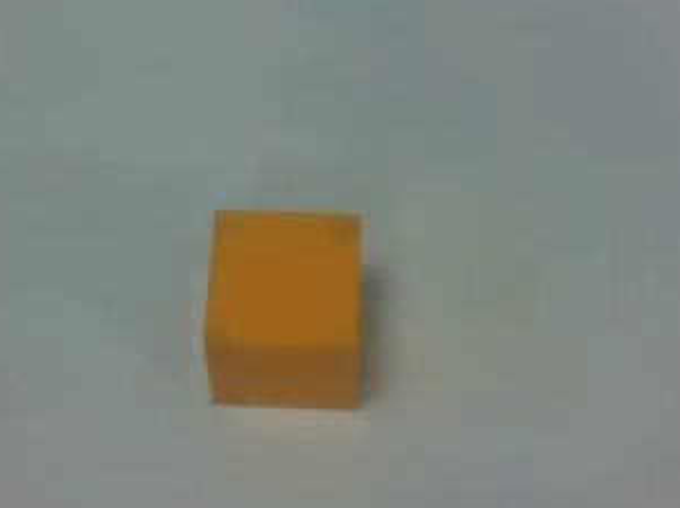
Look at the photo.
### What does the orange cube measure across (meters)? Leave out the unit.
0.040

### Need depth of the orange cube from the camera. I need it in meters. Leave out the unit.
0.357

